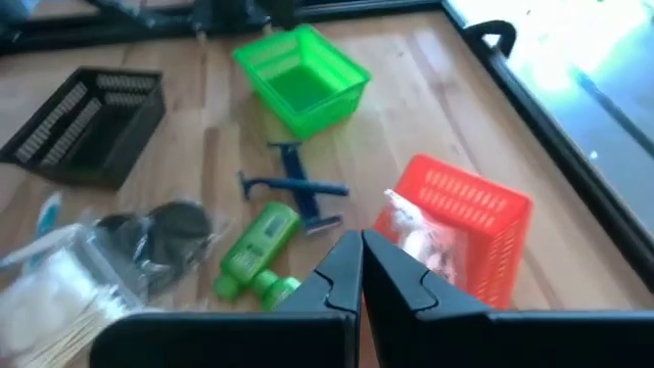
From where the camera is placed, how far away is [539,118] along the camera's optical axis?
0.410 meters

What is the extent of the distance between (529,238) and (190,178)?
0.367 metres

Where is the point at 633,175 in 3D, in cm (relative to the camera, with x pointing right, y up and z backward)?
(129.6, 3.5, -141.5)

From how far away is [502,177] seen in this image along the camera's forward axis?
375 millimetres

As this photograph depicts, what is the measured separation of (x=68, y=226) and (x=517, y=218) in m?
0.415

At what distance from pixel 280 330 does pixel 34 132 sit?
0.455 metres

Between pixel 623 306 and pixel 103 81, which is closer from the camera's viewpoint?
pixel 623 306

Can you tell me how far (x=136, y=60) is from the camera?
0.507 meters

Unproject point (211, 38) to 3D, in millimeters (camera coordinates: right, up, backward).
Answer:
(-203, 240, -544)

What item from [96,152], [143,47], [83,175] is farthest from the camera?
[143,47]

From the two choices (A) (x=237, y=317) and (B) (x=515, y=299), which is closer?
(A) (x=237, y=317)

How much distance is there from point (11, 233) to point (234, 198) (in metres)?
0.222

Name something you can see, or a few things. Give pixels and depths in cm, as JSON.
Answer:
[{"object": "blue razor", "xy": [295, 188], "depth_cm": 34.9}]

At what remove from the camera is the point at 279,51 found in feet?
1.499

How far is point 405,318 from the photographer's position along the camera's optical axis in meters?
0.062

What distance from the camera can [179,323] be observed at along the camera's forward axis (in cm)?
3.3

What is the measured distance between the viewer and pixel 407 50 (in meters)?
0.522

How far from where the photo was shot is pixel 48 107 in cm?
36.7
